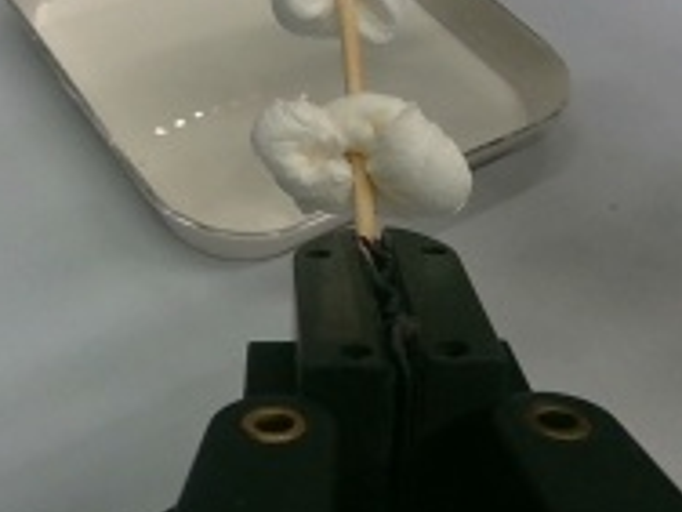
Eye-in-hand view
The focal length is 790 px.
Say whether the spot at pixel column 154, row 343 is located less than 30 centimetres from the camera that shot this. Yep
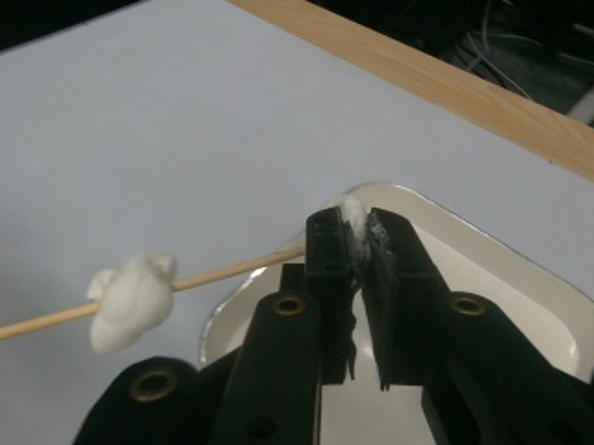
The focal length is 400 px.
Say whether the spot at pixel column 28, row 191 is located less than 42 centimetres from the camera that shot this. Yep
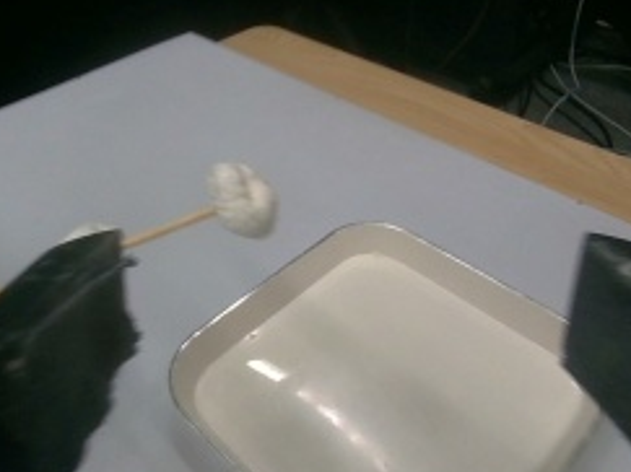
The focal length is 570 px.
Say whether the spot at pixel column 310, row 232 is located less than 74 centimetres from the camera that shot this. Yep
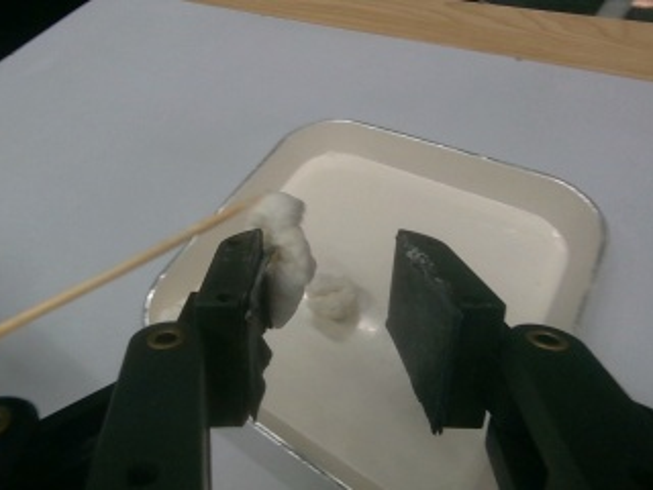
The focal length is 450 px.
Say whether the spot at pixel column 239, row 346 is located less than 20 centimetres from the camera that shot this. Yep
